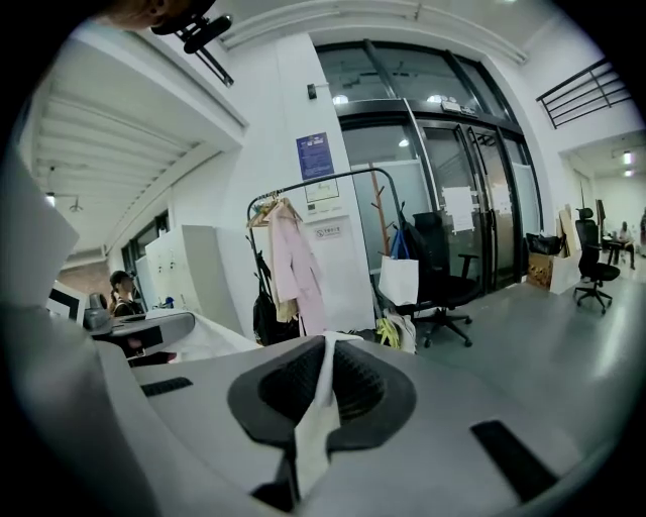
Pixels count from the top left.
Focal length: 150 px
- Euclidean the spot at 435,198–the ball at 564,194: ball not visible
- farther target (the chair at 444,283, the spot at 372,240): the spot at 372,240
